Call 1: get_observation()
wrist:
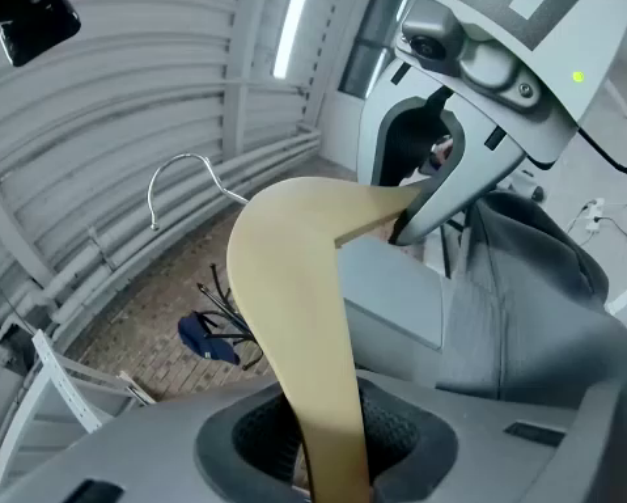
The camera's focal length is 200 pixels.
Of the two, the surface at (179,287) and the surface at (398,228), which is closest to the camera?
the surface at (398,228)
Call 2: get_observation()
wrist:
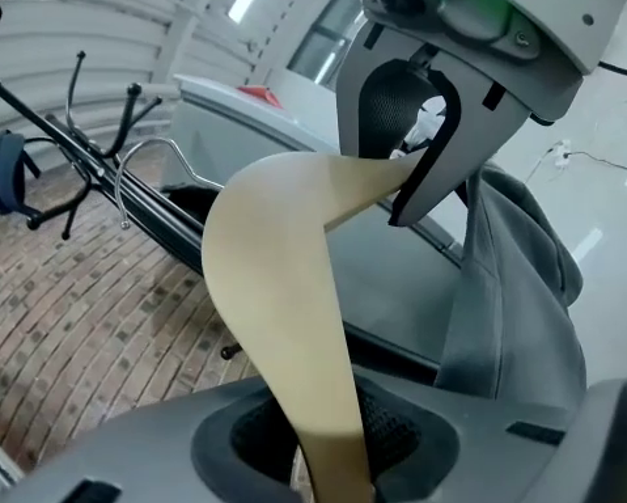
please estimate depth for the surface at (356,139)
4.4 inches
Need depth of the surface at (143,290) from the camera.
21.0 inches
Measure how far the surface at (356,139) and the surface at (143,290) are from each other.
29.6 inches
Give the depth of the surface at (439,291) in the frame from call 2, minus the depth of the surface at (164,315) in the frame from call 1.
-18.9 inches
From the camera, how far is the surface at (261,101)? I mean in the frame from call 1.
80.8 inches
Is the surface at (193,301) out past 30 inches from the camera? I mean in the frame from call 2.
no
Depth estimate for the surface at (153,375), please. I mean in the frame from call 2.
15.0 inches
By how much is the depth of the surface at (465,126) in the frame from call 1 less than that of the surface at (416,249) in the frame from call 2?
16.6 inches
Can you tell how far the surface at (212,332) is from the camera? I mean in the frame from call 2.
22.3 inches
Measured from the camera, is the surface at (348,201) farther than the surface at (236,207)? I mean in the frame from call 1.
no
